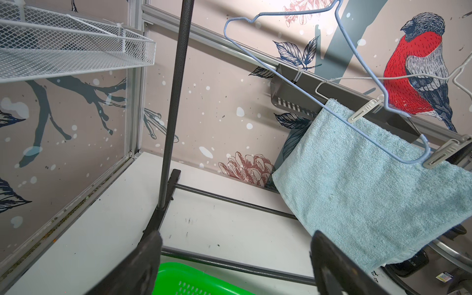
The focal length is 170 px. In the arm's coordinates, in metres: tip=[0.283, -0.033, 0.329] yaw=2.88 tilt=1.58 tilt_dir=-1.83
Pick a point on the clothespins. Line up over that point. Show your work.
Clothespins: at (364, 111)
Going straight down, the gripper lands: below the picture
Offset right in the picture ≈ 0.254 m
Offset up in the picture ≈ 0.268 m
Picture right, in the arm's axes = (cos(yaw), sin(yaw)) = (cos(2.88), sin(2.88)) = (-0.966, 0.259)
Picture up, in the arm's axes = (-sin(yaw), cos(yaw)) = (-0.259, -0.966)
Move = offset right * picture right + offset up * picture up = 0.254 * (-0.966, 0.259) + 0.268 * (-0.259, -0.966) = (-0.315, -0.193) m
New position = tip + move = (0.283, -0.033) + (-0.315, -0.193) = (-0.032, -0.226) m
Distance to move = sqrt((-0.315)^2 + (-0.193)^2) = 0.369 m
Lined up before the move (within 0.02 m)? 0.369 >= 0.02, so no
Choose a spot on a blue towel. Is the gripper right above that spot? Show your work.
Blue towel: at (370, 191)
Going straight down, the gripper lands: below the picture
Offset right in the picture ≈ 0.346 m
Offset up in the picture ≈ 0.226 m
Picture right, in the arm's axes = (cos(yaw), sin(yaw)) = (cos(2.88), sin(2.88)) = (-0.966, 0.259)
Picture up, in the arm's axes = (-sin(yaw), cos(yaw)) = (-0.259, -0.966)
Move = offset right * picture right + offset up * picture up = 0.346 * (-0.966, 0.259) + 0.226 * (-0.259, -0.966) = (-0.393, -0.129) m
New position = tip + move = (0.283, -0.033) + (-0.393, -0.129) = (-0.110, -0.162) m
Distance to move = sqrt((-0.393)^2 + (-0.129)^2) = 0.414 m
Lined up (within 0.02 m)? 0.414 >= 0.02, so no
